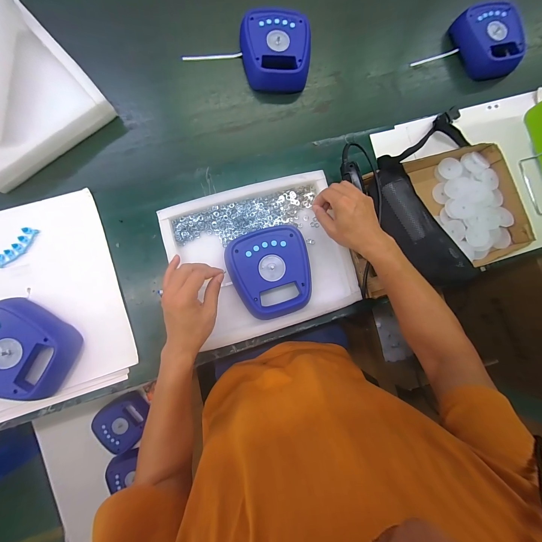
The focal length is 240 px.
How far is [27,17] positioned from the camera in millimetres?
475

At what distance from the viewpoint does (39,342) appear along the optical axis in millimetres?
421

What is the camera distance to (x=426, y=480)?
244 millimetres

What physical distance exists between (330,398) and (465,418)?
6.96 inches

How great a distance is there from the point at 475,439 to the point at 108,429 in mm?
983

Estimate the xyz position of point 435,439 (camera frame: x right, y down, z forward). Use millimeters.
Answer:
(206, 211, 298)

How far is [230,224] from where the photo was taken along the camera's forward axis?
492mm

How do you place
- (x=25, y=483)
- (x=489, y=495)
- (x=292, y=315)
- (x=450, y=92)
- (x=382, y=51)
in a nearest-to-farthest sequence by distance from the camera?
(x=489, y=495) → (x=292, y=315) → (x=450, y=92) → (x=382, y=51) → (x=25, y=483)

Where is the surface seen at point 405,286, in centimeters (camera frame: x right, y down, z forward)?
(23.5, 2.7, 41.6)

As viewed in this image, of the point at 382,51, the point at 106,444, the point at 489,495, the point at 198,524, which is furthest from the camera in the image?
the point at 382,51

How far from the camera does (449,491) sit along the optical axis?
9.17 inches

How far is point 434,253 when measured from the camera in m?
0.497

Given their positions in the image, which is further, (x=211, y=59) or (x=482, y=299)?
(x=482, y=299)

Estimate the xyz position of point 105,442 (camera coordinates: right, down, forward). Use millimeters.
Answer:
(-542, 563, 779)

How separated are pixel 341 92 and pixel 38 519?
95.21 inches

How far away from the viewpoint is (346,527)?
0.204 meters

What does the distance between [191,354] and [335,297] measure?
0.972ft

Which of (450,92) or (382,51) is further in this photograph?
(382,51)

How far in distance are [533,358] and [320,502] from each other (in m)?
1.267

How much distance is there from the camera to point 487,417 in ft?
1.005

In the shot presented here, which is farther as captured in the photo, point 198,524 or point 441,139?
point 441,139

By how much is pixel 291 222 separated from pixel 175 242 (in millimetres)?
241

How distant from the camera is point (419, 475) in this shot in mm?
249
